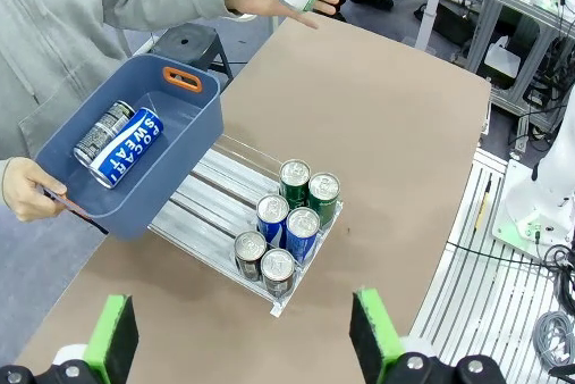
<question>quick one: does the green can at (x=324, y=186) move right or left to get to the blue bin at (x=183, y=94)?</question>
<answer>left</answer>
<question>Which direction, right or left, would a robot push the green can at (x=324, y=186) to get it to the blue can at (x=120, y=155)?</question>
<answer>left</answer>
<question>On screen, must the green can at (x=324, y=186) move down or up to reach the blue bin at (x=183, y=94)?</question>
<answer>up</answer>
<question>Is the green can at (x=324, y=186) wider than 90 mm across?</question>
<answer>no</answer>
